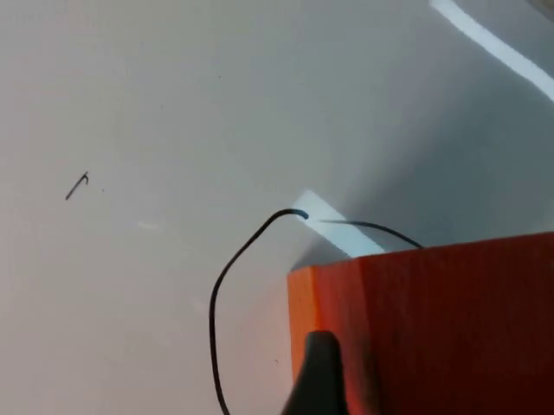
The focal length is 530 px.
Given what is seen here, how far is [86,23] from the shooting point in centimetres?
21.8

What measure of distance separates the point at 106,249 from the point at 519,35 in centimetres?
20.5

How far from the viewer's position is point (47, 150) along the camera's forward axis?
0.21 m

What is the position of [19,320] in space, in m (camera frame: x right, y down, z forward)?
(-0.097, 0.039, 0.200)

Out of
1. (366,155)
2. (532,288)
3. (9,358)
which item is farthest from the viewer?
(366,155)

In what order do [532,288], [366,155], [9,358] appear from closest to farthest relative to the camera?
1. [532,288]
2. [9,358]
3. [366,155]

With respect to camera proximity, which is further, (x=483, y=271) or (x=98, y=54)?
(x=98, y=54)

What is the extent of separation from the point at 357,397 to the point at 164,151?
5.18 inches

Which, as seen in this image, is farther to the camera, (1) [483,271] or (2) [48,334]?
(2) [48,334]

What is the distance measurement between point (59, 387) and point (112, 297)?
0.122 feet

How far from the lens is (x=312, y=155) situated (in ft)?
0.73

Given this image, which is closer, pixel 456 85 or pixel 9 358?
pixel 9 358

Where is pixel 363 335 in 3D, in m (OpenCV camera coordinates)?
(0.018, 0.026, 0.116)

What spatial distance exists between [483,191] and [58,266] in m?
0.18

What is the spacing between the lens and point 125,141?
214 mm

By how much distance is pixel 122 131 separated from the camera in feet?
0.70

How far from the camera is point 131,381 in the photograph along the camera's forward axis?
202 mm

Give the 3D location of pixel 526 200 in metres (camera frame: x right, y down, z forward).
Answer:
(0.108, -0.007, 0.234)

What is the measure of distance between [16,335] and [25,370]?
0.01m

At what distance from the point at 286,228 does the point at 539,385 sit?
4.80 inches

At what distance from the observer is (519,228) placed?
0.762 feet

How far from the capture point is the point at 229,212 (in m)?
0.21

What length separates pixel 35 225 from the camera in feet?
0.67
